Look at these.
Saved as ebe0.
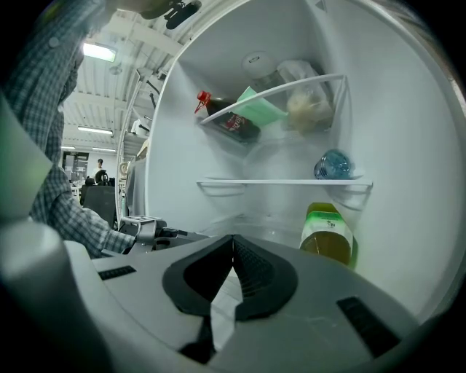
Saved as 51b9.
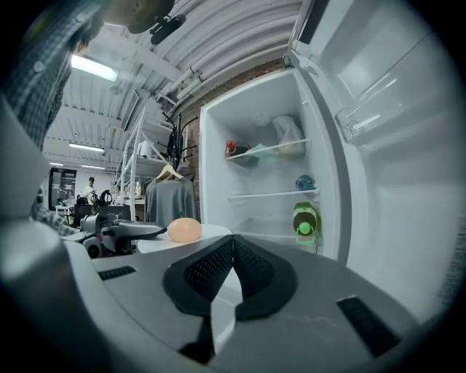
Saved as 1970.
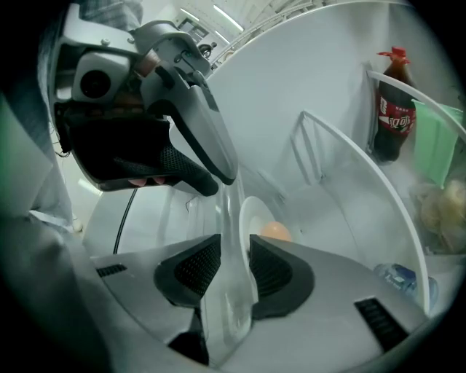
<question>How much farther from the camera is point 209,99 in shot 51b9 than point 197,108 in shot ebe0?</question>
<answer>97.1 centimetres</answer>
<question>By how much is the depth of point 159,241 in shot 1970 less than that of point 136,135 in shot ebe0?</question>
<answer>57.1 centimetres</answer>
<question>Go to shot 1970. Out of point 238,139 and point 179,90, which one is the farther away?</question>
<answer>Point 238,139</answer>
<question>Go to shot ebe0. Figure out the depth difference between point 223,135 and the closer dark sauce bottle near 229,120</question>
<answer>9.0 centimetres</answer>
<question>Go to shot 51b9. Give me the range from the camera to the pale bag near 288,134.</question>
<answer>47.9 centimetres</answer>
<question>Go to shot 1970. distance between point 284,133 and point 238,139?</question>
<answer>9.6 centimetres</answer>
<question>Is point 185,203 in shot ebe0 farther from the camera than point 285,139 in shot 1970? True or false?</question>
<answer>True</answer>
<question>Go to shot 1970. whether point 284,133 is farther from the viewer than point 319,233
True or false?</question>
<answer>False</answer>
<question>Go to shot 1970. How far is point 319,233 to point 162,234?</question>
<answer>41.1 centimetres</answer>
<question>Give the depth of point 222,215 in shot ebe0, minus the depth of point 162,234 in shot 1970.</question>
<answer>25.6 centimetres</answer>
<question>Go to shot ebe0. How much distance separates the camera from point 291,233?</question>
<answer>39.9 centimetres</answer>
